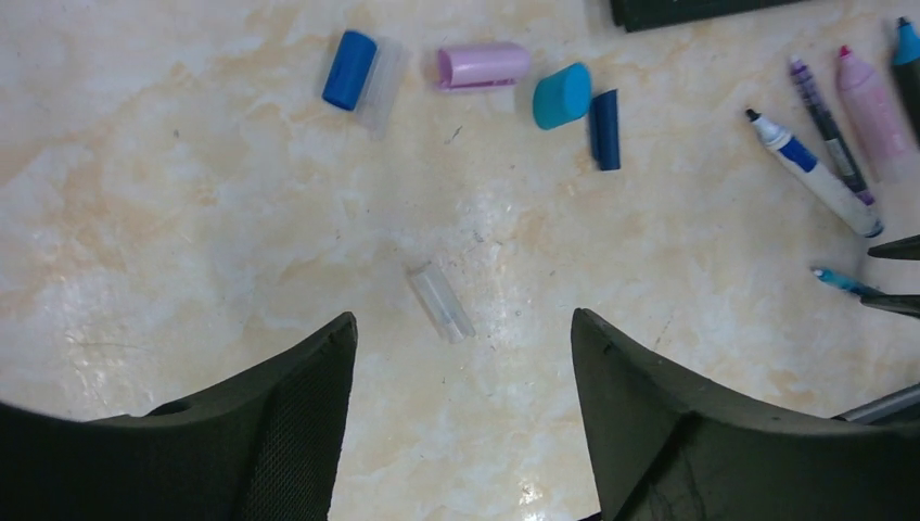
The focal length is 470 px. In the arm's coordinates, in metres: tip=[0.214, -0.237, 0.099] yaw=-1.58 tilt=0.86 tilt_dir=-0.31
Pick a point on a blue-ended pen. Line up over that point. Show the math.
Blue-ended pen: at (838, 281)
Going straight down, the gripper lands at: (411, 290)
Gap right in the picture ~ 0.294 m
Gap up in the picture ~ -0.004 m
Picture right, in the arm's axes = (cos(yaw), sin(yaw)) = (cos(-1.58), sin(-1.58)) = (-0.009, -1.000)
Picture up, in the arm's axes = (-sin(yaw), cos(yaw)) = (1.000, -0.009)
Move = gap right * picture right + gap up * picture up = 0.294 * (-0.009, -1.000) + (-0.004) * (1.000, -0.009) = (-0.007, -0.294) m
Target = tip + move = (0.214, -0.237) + (-0.007, -0.294) = (0.207, -0.531) m
Length of the move = sqrt((-0.007)**2 + (-0.294)**2) = 0.294 m
Lined up to begin with (within 0.02 m)? 0.294 >= 0.02, so no
